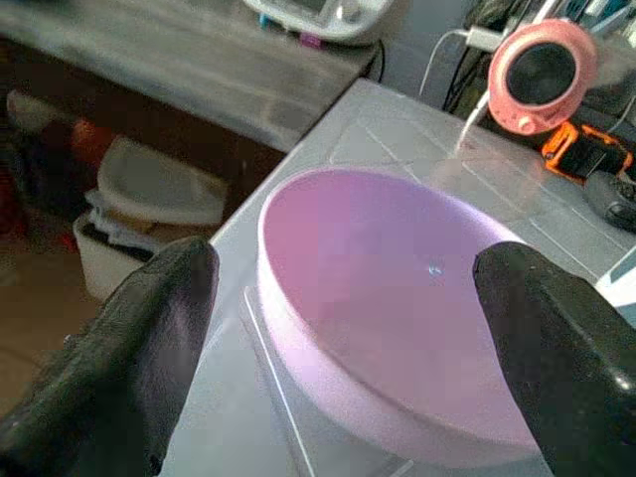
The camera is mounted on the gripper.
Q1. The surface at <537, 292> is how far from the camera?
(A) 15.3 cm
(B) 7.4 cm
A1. B

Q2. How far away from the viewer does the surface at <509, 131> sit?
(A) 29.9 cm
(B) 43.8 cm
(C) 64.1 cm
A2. C

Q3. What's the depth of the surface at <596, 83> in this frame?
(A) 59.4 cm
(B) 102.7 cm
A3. A

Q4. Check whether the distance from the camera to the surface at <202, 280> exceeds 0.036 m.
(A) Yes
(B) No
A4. A

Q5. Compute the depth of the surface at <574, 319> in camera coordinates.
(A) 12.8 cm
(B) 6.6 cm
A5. B

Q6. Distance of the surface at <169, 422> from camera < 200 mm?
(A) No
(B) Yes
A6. B

